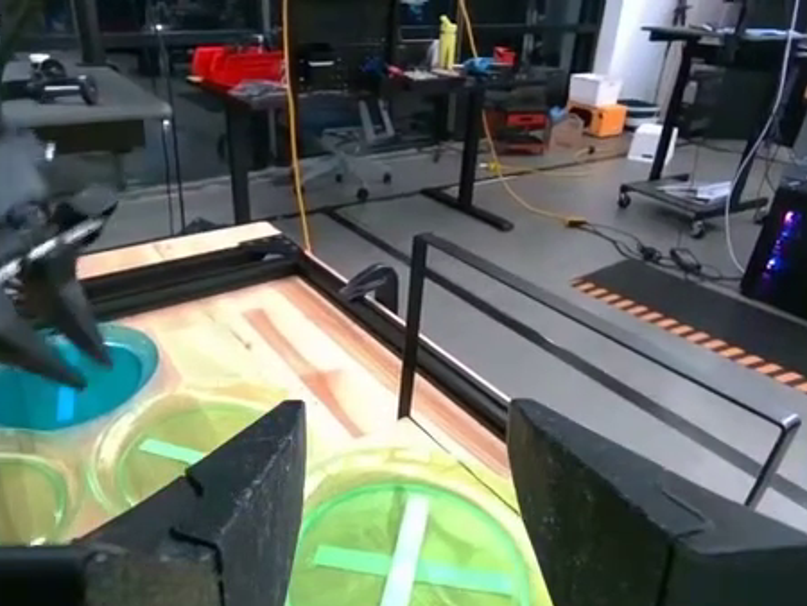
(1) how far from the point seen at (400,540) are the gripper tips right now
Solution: 0.229 meters
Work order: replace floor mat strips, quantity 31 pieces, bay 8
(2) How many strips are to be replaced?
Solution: 31 pieces
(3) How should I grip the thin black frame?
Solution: Gently pinch its top bar.
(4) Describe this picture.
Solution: Dark gripper jaws hover over a wooden surface with green and blue round containers, with a workshop of desks, bins and cables behind.
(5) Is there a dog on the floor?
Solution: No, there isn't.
